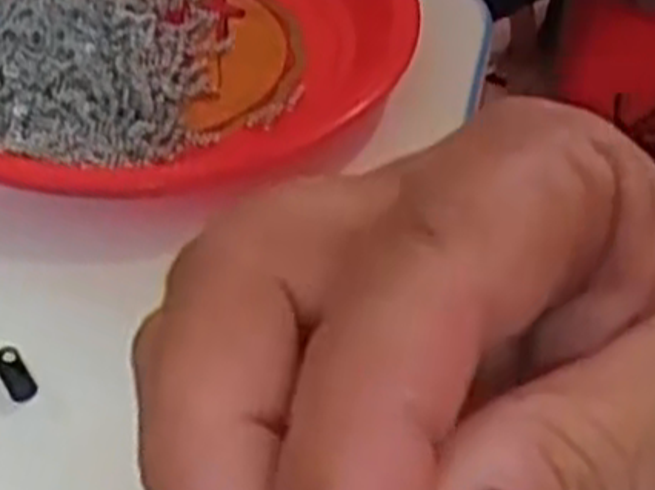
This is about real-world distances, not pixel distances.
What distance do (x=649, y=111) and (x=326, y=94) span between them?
19.27 inches

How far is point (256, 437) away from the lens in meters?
0.135

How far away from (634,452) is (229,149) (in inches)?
13.22

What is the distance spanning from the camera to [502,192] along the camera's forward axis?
0.469ft

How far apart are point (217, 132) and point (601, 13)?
0.593 meters

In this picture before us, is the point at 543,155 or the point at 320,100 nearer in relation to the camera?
the point at 543,155

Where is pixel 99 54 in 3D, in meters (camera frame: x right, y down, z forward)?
(-0.096, -0.081, 0.494)

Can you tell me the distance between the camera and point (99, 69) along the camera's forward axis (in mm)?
486

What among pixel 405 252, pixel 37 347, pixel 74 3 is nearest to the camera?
pixel 405 252

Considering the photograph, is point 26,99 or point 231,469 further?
point 26,99

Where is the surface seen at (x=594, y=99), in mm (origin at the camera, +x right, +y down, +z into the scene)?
(245, -134, 1059)

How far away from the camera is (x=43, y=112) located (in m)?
0.461

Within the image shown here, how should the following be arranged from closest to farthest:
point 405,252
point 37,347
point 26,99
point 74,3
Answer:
1. point 405,252
2. point 37,347
3. point 26,99
4. point 74,3

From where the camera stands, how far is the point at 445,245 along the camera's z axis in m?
0.137

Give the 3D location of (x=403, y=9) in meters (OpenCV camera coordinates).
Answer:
(0.033, -0.101, 0.498)

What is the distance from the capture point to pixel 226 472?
136 mm

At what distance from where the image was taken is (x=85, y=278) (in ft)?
1.346

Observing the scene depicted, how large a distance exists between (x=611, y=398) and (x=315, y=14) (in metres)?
0.414

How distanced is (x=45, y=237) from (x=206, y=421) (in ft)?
0.966

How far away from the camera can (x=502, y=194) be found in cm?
14.3

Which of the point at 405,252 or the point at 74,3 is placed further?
the point at 74,3

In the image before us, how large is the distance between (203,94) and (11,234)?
11.0 centimetres

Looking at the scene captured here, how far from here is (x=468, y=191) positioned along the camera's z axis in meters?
0.141
